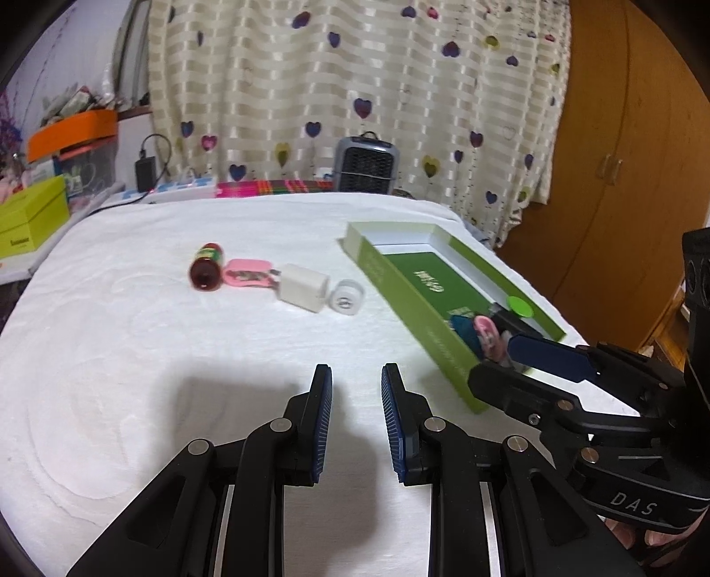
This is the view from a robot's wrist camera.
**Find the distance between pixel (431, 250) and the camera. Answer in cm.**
roughly 37.1cm

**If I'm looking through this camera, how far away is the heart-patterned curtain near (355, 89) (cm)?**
roughly 59.9cm

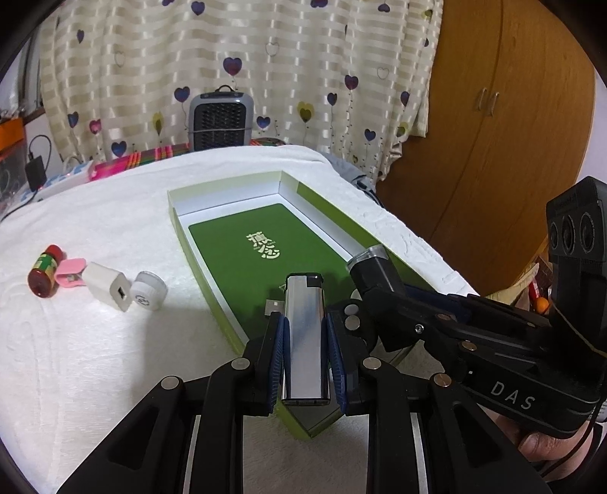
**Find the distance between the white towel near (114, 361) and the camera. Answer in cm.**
roughly 11.2cm

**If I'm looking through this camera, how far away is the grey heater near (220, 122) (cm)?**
roughly 33.7cm

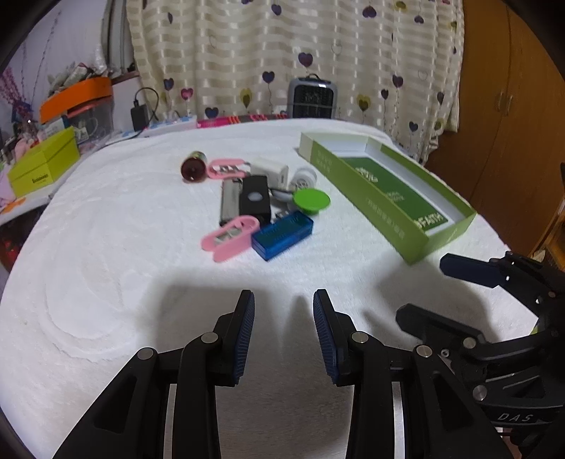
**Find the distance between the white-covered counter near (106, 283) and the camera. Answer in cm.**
roughly 13.6cm

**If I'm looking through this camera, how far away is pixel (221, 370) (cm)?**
roughly 6.4cm

